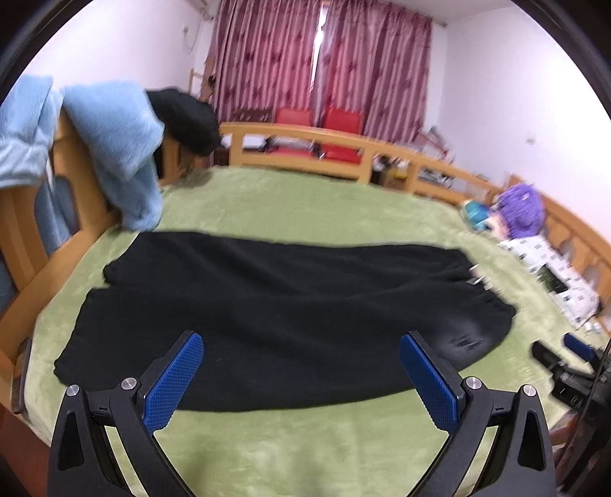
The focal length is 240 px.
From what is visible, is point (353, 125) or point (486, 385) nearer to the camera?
point (486, 385)

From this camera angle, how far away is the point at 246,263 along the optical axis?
1.535 ft

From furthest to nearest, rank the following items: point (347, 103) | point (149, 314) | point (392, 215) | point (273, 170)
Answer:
point (347, 103) → point (273, 170) → point (392, 215) → point (149, 314)

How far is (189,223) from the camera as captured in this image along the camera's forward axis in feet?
2.091

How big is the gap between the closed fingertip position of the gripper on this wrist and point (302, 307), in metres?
0.243

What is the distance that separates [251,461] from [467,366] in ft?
1.280

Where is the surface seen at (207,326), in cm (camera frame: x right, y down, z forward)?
(-14.2, 9.3, 32.2)

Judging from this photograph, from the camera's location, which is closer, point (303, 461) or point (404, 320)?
point (303, 461)

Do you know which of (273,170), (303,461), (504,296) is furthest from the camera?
(273,170)

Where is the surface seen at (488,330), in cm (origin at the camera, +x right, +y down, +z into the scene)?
(41.4, 14.9, 38.9)

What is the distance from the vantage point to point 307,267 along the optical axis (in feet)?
1.675

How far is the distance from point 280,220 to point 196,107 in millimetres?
556

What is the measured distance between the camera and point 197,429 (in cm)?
20.9

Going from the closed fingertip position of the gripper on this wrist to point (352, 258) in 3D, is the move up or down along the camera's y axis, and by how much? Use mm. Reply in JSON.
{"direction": "up", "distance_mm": 48}

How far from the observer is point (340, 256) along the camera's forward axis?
0.555 metres

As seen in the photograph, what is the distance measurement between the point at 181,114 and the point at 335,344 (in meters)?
0.839

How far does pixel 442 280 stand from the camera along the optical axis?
494mm

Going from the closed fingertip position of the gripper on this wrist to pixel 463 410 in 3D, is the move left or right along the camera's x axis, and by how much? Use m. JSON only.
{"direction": "right", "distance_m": 0.057}

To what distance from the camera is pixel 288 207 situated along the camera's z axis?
31.56 inches

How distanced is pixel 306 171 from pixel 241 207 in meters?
0.544

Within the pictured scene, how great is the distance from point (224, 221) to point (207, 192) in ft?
0.938

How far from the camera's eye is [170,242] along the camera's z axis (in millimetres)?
498

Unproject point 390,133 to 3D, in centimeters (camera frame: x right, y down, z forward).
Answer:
(99.3, -147.5, 223.4)

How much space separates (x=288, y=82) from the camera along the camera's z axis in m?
1.887

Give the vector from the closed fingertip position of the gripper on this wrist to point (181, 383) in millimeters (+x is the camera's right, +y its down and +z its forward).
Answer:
(-55, 20, -44)

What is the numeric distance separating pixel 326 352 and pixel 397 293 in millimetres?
185

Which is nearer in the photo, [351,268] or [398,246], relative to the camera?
[351,268]
